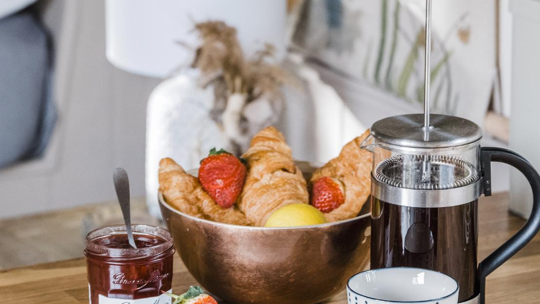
[INFO] the copper bowl at 270,258 distance from lens: 1.42 m.
[INFO] 3D dist the french press coffee maker at 440,187 to the copper bowl at 270,258: 0.16 m.
[INFO] the french press coffee maker at 440,187 camera distance: 1.37 m.
[INFO] depth separation the surface at 523,71 to the surface at 86,13: 1.33 m.
[INFO] Distance (the surface at 523,71, the surface at 106,247): 0.52 m.
